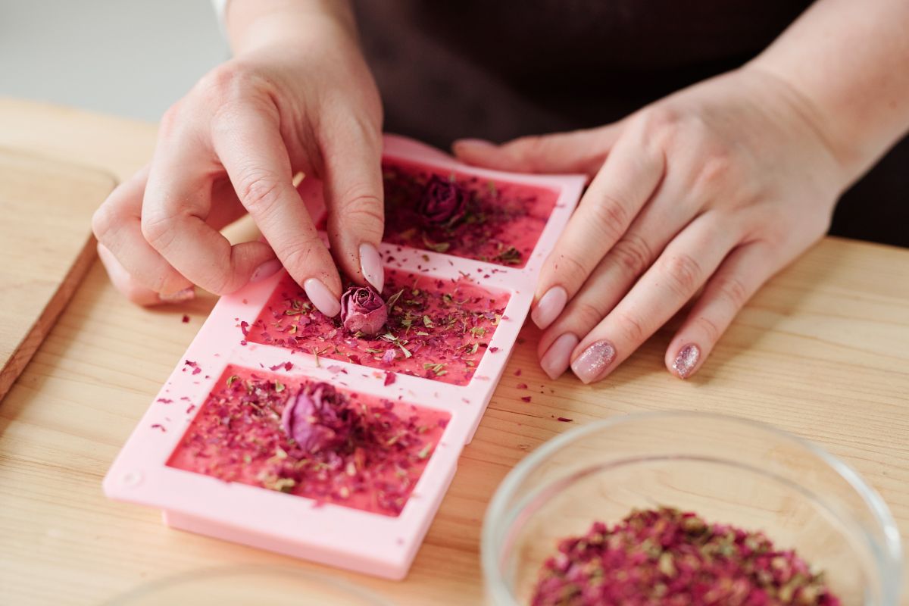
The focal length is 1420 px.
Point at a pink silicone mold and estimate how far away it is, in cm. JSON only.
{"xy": [351, 375], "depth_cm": 50.0}
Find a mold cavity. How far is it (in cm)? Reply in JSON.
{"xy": [312, 442], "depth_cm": 47.1}
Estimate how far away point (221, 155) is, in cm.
53.4
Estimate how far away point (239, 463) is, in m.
0.473
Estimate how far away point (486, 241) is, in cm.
56.7
